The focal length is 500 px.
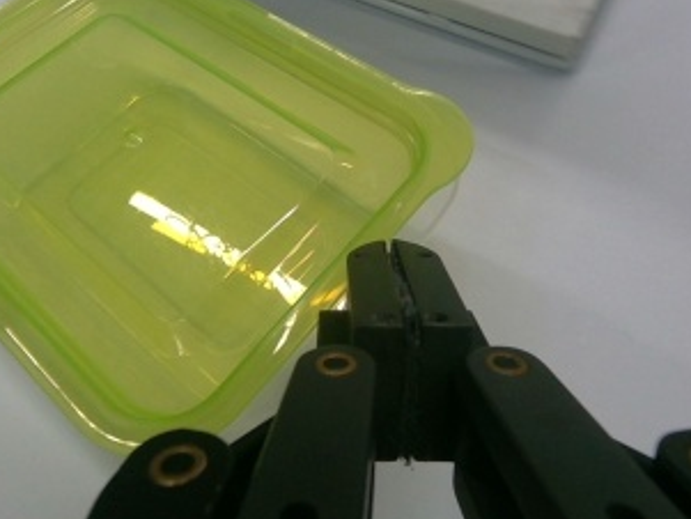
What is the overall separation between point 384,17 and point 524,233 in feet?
0.385

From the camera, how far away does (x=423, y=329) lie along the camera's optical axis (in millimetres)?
80

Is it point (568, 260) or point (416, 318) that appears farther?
point (568, 260)

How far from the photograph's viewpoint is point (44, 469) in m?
0.149

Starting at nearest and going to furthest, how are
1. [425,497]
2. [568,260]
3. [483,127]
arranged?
[425,497]
[568,260]
[483,127]

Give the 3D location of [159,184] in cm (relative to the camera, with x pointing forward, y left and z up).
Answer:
(18.9, 7.1, 2.8)

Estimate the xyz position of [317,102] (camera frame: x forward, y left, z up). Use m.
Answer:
(0.201, 0.011, 0.064)

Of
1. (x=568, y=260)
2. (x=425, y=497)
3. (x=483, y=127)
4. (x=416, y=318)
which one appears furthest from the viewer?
(x=483, y=127)

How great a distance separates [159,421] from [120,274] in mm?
57

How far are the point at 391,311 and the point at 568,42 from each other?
0.513ft

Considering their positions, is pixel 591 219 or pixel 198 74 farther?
pixel 198 74

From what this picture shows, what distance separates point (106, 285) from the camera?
17.3cm

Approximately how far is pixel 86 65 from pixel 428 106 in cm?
15.0

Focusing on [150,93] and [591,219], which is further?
[150,93]

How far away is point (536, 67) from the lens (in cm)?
19.9

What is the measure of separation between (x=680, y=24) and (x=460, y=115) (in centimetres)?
10.5

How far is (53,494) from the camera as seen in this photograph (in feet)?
0.479

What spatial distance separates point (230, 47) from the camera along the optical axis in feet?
0.706

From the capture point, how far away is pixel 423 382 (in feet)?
0.263

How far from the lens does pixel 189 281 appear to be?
0.172 metres

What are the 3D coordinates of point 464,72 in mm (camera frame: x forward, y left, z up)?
(201, -48, 76)

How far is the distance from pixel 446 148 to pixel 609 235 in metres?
0.063

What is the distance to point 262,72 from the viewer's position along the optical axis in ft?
0.684
